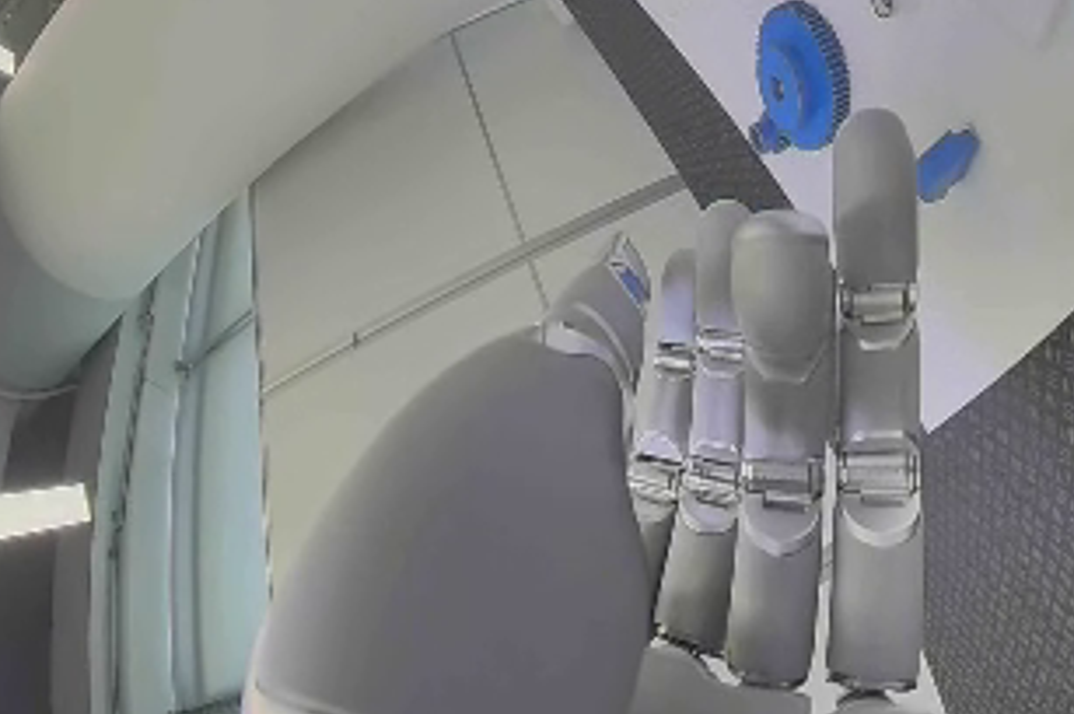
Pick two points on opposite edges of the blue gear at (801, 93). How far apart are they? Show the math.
Real size ~ 5.6 cm
Edge pixels: (801, 1), (801, 148)
Size in pixels = 148 - 1 = 147 px
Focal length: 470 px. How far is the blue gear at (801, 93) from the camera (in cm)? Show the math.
Distance = focal length * real size / size in pixels = 470 * 5.6 / 147 = 17.9 cm
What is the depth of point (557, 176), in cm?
125.5
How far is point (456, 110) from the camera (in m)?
1.422
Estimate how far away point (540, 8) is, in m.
1.499
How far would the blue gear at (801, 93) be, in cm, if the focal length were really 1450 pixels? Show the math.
Distance = focal length * real size / size in pixels = 1450 * 5.6 / 147 = 55.2 cm
